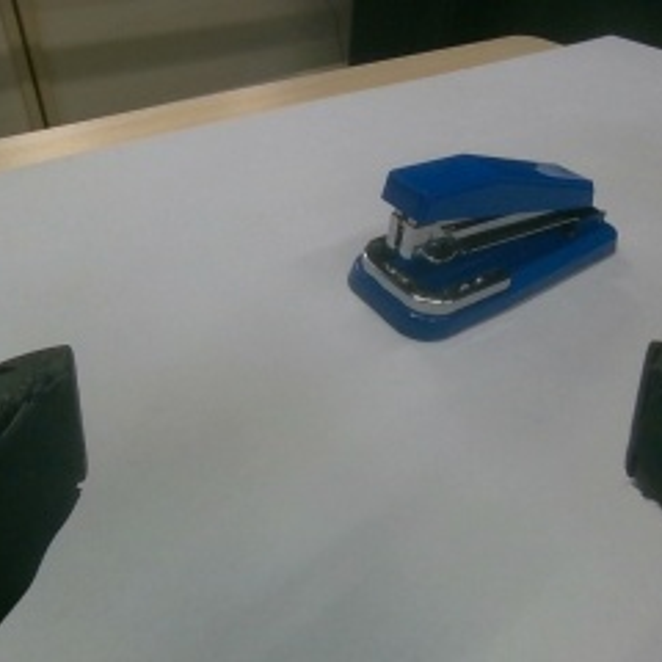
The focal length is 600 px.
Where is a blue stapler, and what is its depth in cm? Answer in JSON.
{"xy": [500, 227], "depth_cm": 26.0}
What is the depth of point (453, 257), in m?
0.247
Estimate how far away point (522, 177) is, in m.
0.246
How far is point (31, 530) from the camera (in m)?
0.077
